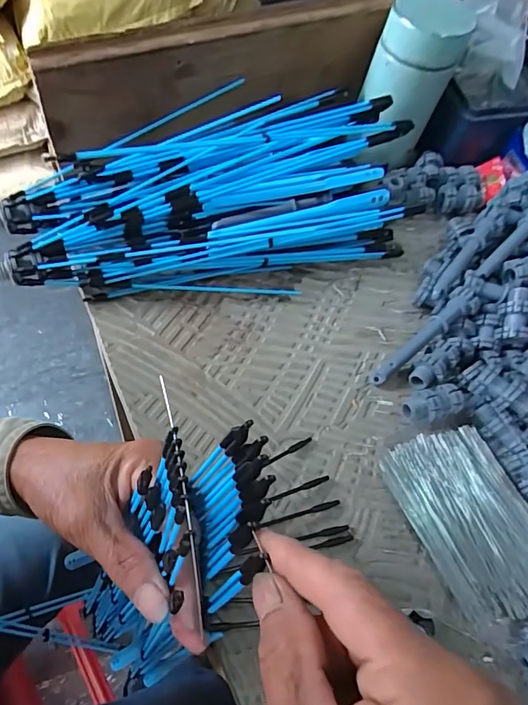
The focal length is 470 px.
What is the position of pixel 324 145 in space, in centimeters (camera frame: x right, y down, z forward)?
(3.9, -14.7, 41.2)

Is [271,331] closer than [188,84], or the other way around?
[271,331]

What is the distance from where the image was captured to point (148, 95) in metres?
0.411

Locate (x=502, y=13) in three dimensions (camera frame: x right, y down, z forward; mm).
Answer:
(178, -254, 471)

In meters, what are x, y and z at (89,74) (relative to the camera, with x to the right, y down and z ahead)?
(-0.135, -0.196, 0.379)

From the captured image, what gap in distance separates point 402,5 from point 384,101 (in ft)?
0.230

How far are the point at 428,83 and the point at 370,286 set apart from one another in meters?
0.162

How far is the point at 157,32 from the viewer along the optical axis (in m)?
0.391

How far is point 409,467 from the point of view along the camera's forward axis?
1.114ft

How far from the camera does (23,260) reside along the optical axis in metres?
0.339

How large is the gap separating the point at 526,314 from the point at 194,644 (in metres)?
0.319

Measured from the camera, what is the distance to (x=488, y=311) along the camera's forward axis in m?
0.398

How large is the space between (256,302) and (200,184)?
0.099 metres

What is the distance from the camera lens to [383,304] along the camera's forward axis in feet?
1.379

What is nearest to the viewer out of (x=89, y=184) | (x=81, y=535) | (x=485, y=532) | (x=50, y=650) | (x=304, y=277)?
(x=81, y=535)

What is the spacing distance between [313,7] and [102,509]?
41.9 cm

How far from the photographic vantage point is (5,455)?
0.225 metres

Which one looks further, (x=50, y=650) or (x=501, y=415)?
(x=50, y=650)

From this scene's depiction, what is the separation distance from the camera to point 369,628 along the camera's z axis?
12.5cm

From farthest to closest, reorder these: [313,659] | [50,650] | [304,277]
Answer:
[50,650], [304,277], [313,659]

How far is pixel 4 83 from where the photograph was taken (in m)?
1.155

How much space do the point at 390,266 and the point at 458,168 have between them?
4.68 inches

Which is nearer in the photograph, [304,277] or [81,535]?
[81,535]
